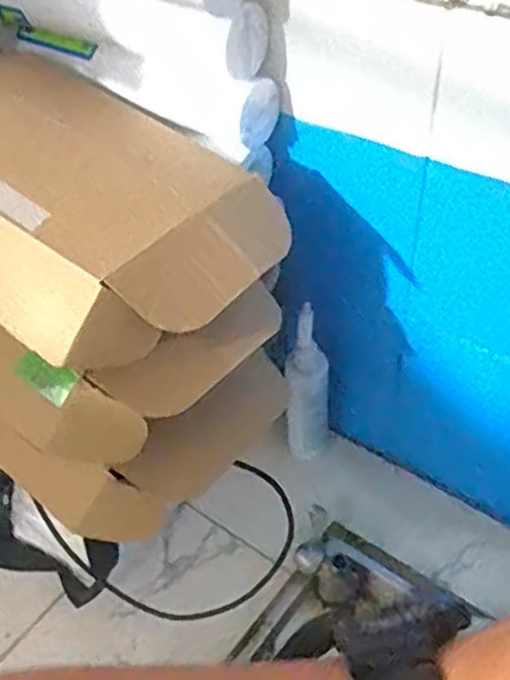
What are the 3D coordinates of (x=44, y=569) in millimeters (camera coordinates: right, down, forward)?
(-248, 271, 865)

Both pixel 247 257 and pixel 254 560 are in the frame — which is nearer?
pixel 247 257

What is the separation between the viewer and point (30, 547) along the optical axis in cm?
86.2

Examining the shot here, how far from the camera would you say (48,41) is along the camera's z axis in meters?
0.77

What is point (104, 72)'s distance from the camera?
0.72 meters

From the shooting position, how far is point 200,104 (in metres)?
0.68

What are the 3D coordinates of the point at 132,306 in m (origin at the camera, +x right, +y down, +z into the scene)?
(-0.089, -0.024, 0.534)

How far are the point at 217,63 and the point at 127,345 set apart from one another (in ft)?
0.83

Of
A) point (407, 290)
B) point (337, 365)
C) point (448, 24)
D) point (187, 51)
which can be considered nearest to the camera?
point (448, 24)

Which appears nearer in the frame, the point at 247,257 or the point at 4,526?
the point at 247,257

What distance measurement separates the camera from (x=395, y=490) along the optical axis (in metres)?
0.90

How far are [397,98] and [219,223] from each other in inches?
7.23

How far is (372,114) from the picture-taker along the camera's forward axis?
24.92 inches

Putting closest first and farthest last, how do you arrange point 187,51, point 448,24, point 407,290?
point 448,24
point 187,51
point 407,290

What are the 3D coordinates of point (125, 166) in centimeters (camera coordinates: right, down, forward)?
(-11.4, -15.2, 64.3)

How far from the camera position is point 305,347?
0.79 meters

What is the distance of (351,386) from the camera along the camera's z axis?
2.814 feet

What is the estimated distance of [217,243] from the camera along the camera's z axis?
57.5cm

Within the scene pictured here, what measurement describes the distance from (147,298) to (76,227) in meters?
0.12

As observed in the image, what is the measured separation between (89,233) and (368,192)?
0.26m

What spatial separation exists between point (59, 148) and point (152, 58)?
0.12m

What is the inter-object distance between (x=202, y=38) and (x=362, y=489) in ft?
1.86

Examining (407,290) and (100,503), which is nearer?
(100,503)
